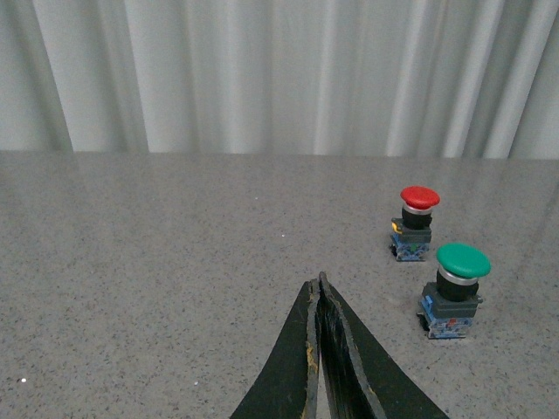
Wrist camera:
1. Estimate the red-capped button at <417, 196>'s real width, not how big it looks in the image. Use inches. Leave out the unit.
1.5
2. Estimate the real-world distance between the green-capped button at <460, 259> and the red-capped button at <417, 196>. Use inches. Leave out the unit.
4.1
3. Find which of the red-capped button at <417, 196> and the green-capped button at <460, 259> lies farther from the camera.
red-capped button
